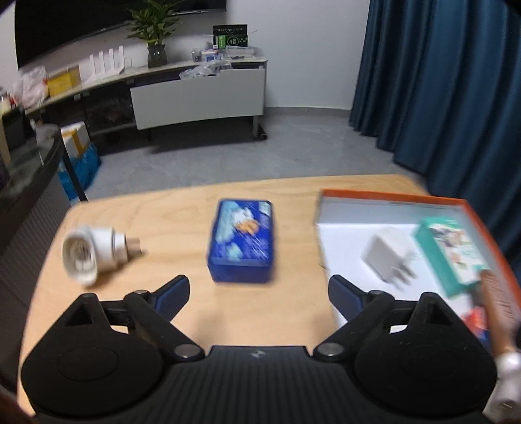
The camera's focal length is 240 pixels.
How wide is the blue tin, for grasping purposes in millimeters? 58 mm.
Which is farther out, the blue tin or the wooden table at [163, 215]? The wooden table.
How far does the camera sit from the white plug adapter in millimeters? 188 mm.
